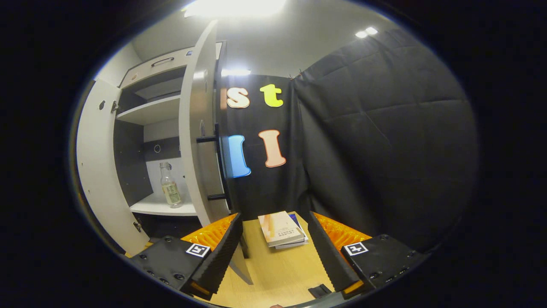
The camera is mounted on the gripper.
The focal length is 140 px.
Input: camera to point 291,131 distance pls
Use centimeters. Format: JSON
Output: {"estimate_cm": 109.0}
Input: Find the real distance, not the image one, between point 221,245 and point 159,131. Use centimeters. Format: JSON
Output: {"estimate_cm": 74.8}
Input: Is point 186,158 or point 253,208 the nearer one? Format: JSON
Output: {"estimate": "point 186,158"}
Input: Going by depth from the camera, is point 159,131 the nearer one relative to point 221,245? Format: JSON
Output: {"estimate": false}
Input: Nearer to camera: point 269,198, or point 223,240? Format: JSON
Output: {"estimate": "point 223,240"}
